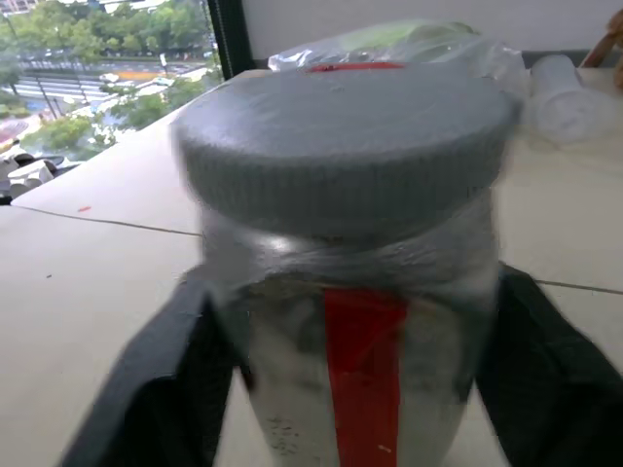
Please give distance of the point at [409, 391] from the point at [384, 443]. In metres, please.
0.013
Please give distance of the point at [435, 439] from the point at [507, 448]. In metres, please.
0.013
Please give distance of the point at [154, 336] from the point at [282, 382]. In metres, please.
0.023
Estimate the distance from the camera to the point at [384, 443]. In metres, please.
0.070
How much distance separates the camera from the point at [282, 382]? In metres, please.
0.068
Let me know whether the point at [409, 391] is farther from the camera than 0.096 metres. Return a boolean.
false
